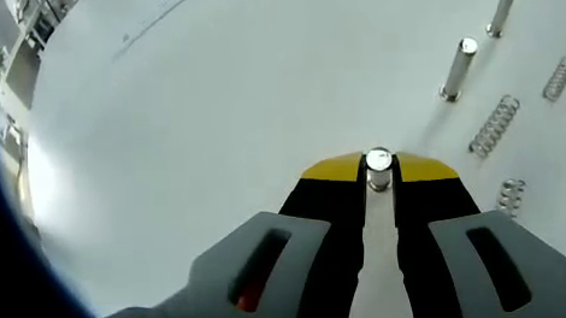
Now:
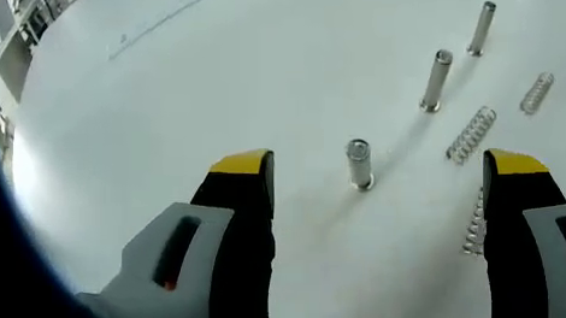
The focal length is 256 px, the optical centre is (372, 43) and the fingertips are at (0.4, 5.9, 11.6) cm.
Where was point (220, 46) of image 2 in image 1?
[225, 36]
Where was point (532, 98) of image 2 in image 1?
[555, 84]
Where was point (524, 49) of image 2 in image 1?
[544, 30]
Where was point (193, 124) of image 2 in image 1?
[203, 122]
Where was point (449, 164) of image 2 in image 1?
[472, 159]
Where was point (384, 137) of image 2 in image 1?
[403, 131]
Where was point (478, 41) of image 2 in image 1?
[498, 22]
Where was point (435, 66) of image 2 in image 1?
[458, 56]
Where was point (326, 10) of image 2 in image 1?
out of view
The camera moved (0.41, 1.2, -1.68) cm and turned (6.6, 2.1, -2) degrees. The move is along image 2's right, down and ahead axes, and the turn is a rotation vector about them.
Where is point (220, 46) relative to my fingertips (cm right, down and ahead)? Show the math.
Match in image 1: (225, 36)
Lens distortion: too large to triangulate
Depth ≈ 24.9 cm
Right of the camera ≈ -16.9 cm
Down from the camera ≈ 0.4 cm
From the fingertips = (right, down, depth) - fingertips = (-16.9, 0.4, 24.9) - (0.4, 5.9, 11.6) = (-17.3, -5.5, 13.3) cm
Would the fingertips close on that exact spot? no
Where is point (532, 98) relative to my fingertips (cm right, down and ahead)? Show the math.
Match in image 1: (555, 84)
Lens distortion: noticeable, but triangulation still works here
With the camera's turn undone = (555, 84) rotated by (-6.6, -2.1, 2) degrees = (544, 120)
Shift in y = 120 - 98 = 22 px
Pixels from centre = 120 - 43 = 77 px
Depth = (focal length × move down - pixels from centre × move ahead) / shift = (256 × 1.2 - 77 × (-1.68)) / 22 = (307.2 - (-129.36)) / 22 = 436.56 / 22 = 19.8 cm
Right of the camera ≈ 14.8 cm
Down from the camera ≈ 5.1 cm
From the fingertips = (right, down, depth) - fingertips = (14.8, 5.1, 19.8) - (0.4, 5.9, 11.6) = (14.4, -0.8, 8.2) cm
Would the fingertips close on that exact spot? no
